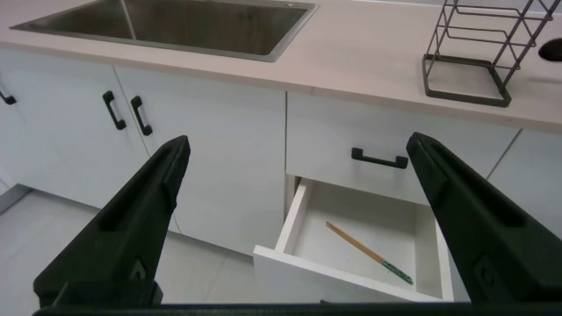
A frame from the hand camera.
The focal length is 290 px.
Report the depth value at the surface at [29, 183]. In mm, please. A rough figure will do. Tell me briefly.
Answer: Approximately 1103 mm.
Can you estimate how far the surface at [334, 240] is from the surface at [344, 35], in mm? A rough figure will do. Tell me briefly.
Answer: Just about 494 mm.
I'm trying to figure out if the surface at [169, 256] or the surface at [334, 240] is closer to the camera. Which? Tell me briefly.
Answer: The surface at [334, 240], I think.
distance from camera to the surface at [392, 240], in mm? A rough figure will do. Tell me briefly.
Answer: 719 mm or so.
Tell me which of the surface at [344, 35] and the surface at [219, 237] is more distant from the lens. Answer in a sentence.
Answer: That would be the surface at [219, 237].
What depth does the camera see the surface at [83, 117] at, in mm? A rough figure will do. Tell me briefly.
Answer: Around 742 mm.
How far is the surface at [219, 237] away from the surface at [392, 240], in mm? A rough figure will do. Tell me briefly.
Answer: Approximately 515 mm.
Work out how far the surface at [29, 183] is from the surface at [83, 117]. In mm, please. A rough figure will do. Tell me briefly.
Answer: Best guess: 610 mm.
